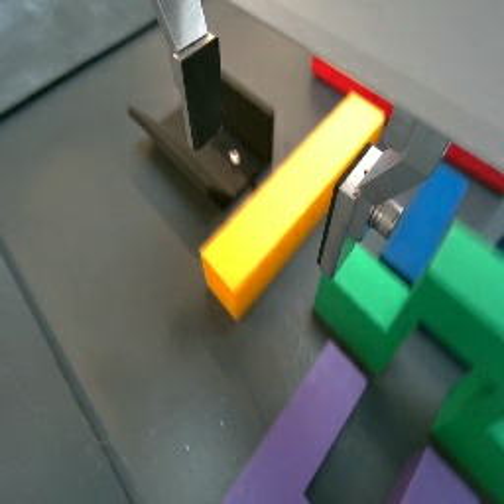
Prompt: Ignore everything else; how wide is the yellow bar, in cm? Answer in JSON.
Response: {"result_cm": 5.5}

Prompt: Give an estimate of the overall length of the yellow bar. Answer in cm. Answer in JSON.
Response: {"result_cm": 20.3}

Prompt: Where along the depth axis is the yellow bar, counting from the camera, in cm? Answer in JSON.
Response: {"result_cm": 22.5}

